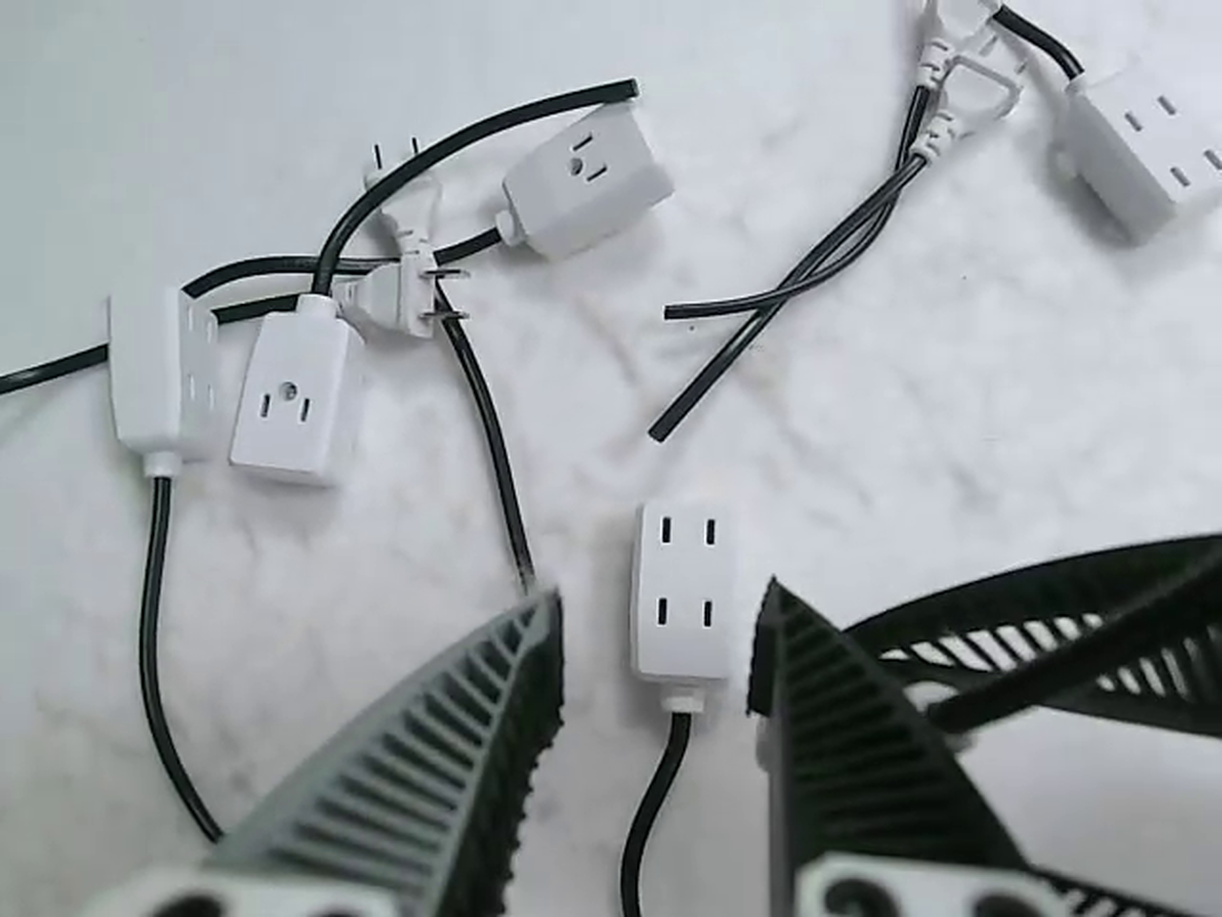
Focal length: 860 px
the white two-slot outlet socket near <684, 539> grip opening (mm):
26
real length of the white two-slot outlet socket near <684, 539> (mm):
48
the white socket block near <298, 411> longest visible dimension (mm):
56
the white two-slot outlet socket near <684, 539> depth estimate (mm):
233
3D dist the white socket block near <298, 411> to the white two-slot outlet socket near <684, 539> (mm):
118
the white socket block near <298, 411> depth (mm):
251
